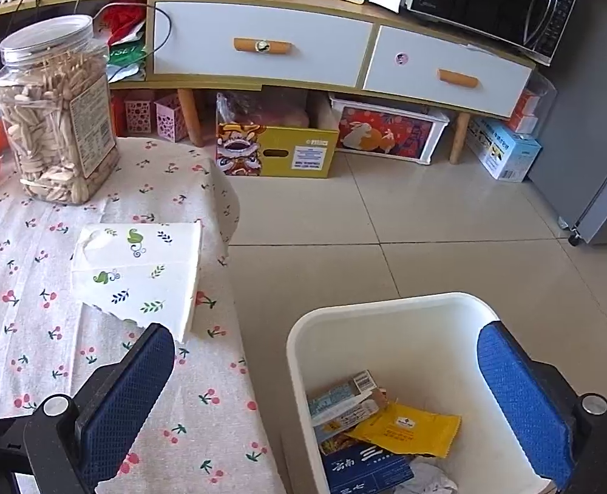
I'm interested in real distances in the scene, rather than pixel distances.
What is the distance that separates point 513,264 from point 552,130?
0.504 meters

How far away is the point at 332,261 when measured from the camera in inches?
29.20

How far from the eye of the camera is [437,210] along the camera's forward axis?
2.990 ft

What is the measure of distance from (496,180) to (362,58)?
0.619 meters

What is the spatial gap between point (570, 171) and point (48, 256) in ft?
4.000

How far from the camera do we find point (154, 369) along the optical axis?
9.5 cm

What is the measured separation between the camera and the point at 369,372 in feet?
1.449

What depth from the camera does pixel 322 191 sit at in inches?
34.71

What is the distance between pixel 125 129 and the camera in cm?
90.4

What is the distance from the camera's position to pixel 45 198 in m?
0.287

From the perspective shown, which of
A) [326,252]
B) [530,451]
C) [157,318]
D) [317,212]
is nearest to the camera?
[530,451]

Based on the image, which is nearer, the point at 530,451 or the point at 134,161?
the point at 530,451

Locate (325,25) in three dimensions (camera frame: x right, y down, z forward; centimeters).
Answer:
(4.0, -47.1, 69.9)

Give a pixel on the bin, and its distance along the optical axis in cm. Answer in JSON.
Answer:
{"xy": [321, 331], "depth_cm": 33.9}

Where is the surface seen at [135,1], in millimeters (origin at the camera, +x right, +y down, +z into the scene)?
(-368, -509, 610)

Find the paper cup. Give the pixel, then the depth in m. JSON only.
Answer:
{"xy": [140, 270], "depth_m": 0.212}

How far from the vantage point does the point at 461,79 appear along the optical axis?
82.2cm

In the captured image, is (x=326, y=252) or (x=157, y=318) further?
(x=326, y=252)

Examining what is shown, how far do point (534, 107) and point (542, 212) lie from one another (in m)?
0.334
